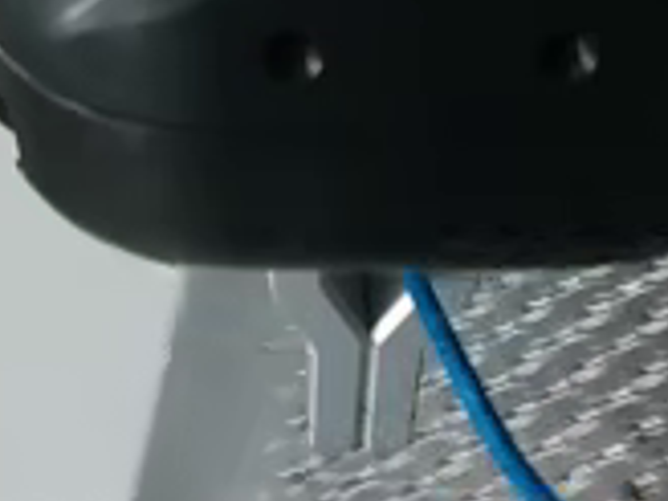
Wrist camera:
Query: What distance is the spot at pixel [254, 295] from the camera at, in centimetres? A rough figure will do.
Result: 46
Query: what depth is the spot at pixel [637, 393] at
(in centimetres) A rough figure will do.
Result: 41
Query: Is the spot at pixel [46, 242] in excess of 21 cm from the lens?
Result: yes
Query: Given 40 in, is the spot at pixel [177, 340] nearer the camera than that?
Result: yes
